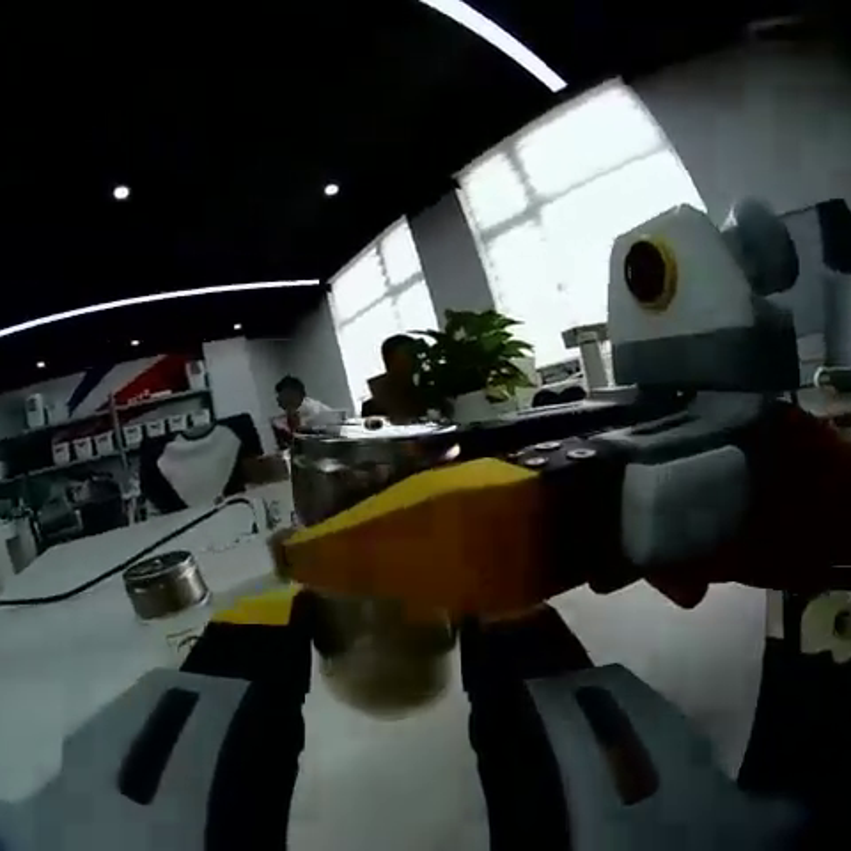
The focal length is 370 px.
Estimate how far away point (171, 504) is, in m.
1.04
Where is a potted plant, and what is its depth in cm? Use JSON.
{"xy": [468, 373], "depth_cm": 96.4}
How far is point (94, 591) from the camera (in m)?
0.34
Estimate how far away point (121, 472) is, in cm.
383.7
